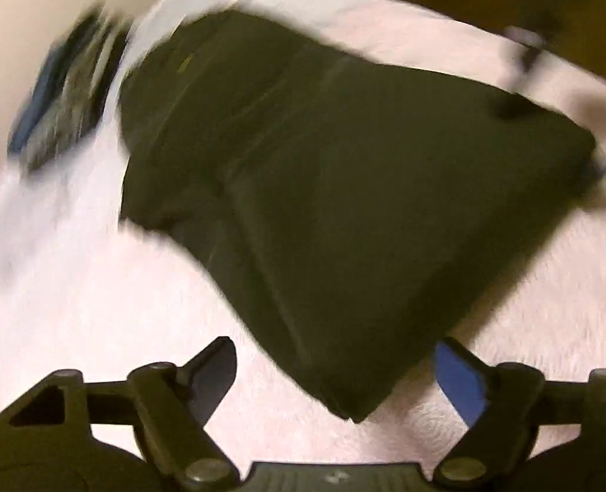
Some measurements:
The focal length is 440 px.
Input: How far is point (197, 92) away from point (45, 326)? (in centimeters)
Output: 37.3 cm
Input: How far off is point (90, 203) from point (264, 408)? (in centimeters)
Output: 45.8 cm
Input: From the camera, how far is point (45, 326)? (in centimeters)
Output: 51.9 cm
